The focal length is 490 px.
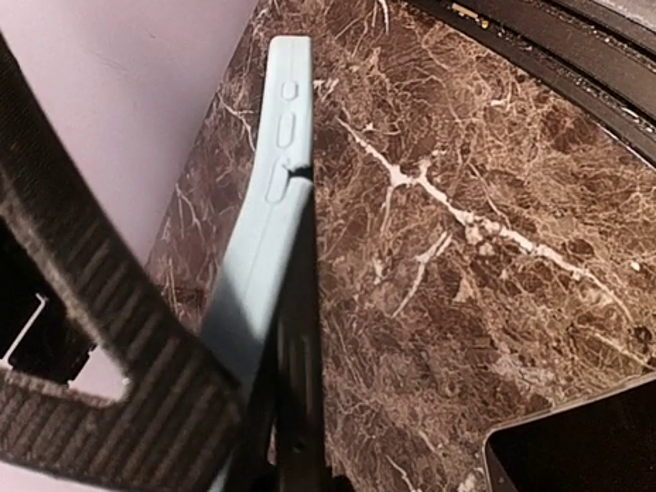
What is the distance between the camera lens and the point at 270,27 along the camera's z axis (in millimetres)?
562

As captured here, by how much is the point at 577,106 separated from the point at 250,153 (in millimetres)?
385

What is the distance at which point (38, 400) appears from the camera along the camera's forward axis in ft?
0.15

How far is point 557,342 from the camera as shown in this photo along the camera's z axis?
0.751 feet

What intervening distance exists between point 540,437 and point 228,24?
2.282 feet

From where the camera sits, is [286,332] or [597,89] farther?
[597,89]

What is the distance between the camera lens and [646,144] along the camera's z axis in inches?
7.90

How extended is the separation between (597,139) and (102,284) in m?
0.25

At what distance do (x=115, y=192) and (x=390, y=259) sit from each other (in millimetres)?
652

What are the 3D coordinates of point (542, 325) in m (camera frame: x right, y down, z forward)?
(0.114, 0.042, 0.238)

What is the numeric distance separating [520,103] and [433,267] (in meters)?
0.12

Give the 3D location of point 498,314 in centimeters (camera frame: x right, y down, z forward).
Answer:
(9.7, 3.9, 26.2)

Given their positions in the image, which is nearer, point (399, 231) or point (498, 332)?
point (498, 332)

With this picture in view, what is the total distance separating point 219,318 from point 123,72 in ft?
2.38

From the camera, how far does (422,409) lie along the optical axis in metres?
0.29

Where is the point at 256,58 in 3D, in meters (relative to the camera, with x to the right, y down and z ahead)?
(-0.088, -0.238, 0.580)

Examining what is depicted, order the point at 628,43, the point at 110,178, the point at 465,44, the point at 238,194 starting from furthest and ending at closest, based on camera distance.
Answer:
the point at 110,178 → the point at 238,194 → the point at 465,44 → the point at 628,43

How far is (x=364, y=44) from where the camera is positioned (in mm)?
400

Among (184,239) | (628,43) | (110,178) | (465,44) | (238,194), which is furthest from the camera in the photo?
(110,178)

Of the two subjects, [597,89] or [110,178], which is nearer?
[597,89]

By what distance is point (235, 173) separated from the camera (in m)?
0.58

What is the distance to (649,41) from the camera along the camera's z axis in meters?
0.20

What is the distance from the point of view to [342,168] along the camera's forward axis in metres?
0.40
